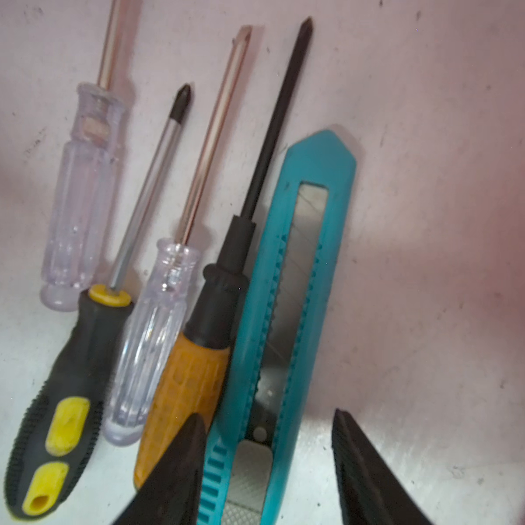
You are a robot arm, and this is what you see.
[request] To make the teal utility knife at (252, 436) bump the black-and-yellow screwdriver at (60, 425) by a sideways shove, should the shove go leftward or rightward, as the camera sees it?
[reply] leftward
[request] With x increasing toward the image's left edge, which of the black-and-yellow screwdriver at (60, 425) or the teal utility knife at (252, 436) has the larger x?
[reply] the black-and-yellow screwdriver
